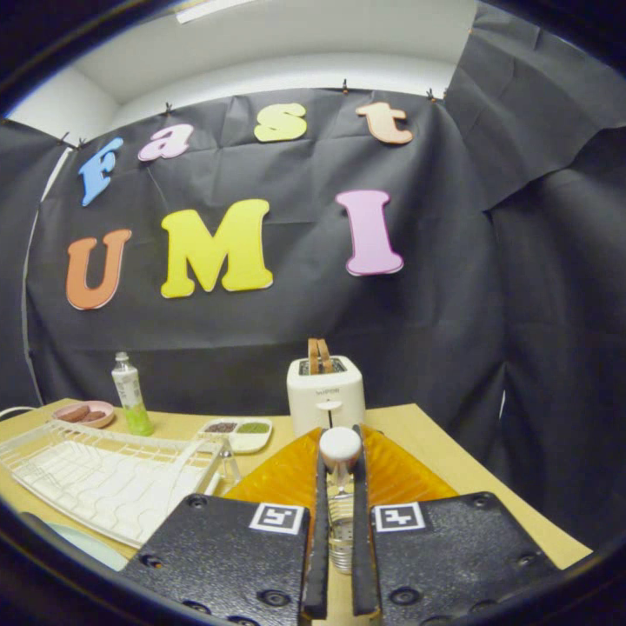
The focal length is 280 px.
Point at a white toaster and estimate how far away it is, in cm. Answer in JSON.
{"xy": [324, 394], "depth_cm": 38.7}
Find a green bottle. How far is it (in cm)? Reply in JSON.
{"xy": [123, 372], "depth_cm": 44.8}
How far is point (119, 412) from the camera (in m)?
0.558
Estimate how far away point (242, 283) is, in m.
0.740
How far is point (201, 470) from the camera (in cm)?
33.8
